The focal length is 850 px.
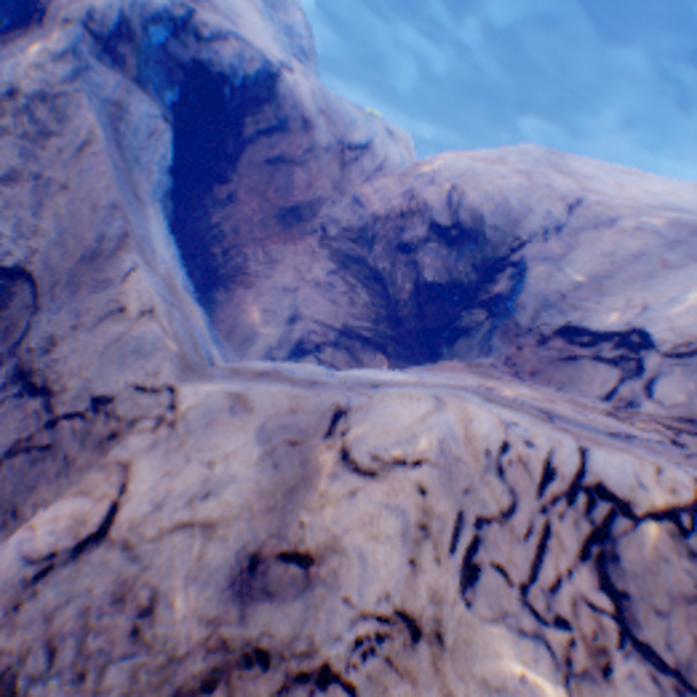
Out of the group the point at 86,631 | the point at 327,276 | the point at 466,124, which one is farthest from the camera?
the point at 466,124

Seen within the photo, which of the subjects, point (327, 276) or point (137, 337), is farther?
point (327, 276)

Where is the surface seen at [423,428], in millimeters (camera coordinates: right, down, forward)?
(249, 248, 2770)

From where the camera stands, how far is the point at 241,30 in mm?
5638

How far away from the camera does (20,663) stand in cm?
249

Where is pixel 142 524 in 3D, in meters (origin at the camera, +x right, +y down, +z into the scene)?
(-0.64, 0.55, 2.80)

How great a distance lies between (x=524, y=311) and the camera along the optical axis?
188 inches

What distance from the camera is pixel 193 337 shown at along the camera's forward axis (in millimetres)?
3892

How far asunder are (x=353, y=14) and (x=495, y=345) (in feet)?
52.9

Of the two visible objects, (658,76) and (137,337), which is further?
(658,76)

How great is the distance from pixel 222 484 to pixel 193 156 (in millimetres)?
3118

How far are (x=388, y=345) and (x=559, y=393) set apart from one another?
71.7 inches

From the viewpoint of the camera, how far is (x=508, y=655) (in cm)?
254

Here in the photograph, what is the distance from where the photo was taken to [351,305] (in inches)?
218

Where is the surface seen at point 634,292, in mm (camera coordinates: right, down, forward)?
(1573, -319, 4586)

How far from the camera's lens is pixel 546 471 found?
2.82 m

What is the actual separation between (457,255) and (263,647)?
3484 millimetres

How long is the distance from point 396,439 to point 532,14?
15.0 metres

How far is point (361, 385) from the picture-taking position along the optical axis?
129 inches

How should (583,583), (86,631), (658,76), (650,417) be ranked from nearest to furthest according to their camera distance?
1. (86,631)
2. (583,583)
3. (650,417)
4. (658,76)

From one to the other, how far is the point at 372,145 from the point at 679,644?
416 centimetres

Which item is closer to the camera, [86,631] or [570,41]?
[86,631]

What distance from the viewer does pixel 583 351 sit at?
4413 mm
